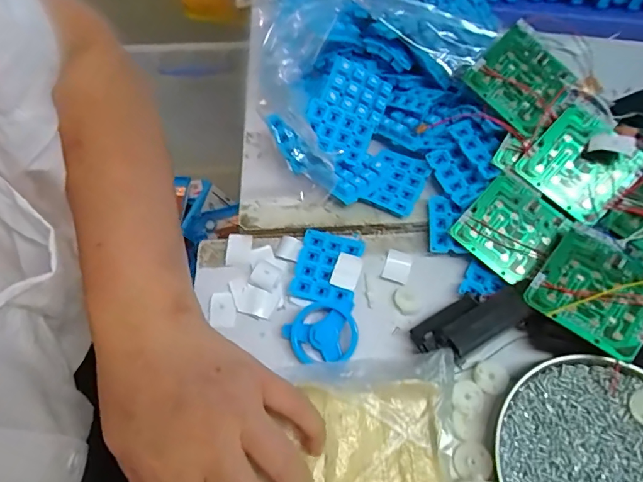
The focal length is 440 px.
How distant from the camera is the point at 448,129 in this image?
0.37 metres

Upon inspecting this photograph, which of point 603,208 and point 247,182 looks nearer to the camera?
point 603,208

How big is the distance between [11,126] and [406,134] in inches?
11.21

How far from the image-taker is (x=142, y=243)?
25.4 cm

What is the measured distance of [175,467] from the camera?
0.21m

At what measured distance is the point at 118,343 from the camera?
0.783 ft

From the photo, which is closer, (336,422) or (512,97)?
(336,422)

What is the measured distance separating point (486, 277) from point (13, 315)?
0.31 m

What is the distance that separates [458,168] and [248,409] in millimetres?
258

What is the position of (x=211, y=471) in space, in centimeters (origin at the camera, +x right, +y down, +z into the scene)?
(-5.3, 11.1, 21.1)

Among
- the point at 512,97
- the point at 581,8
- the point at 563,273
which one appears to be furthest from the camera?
the point at 581,8

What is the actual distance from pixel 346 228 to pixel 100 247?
189 millimetres

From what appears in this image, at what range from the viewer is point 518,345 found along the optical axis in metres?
0.32

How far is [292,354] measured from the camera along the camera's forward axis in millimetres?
325

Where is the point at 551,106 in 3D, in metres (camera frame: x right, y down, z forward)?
(0.183, -0.107, 0.347)

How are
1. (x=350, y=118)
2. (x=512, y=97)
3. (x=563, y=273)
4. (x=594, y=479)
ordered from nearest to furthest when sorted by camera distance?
(x=594, y=479) → (x=563, y=273) → (x=512, y=97) → (x=350, y=118)

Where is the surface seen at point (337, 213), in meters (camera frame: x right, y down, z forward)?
(0.014, -0.023, 0.371)

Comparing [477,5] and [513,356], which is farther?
[477,5]

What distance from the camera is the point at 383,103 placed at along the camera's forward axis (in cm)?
39.7

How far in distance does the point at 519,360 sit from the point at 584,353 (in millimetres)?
42

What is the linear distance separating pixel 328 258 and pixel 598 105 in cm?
24.2

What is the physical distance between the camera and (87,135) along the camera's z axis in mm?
284

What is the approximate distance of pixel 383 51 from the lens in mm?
388
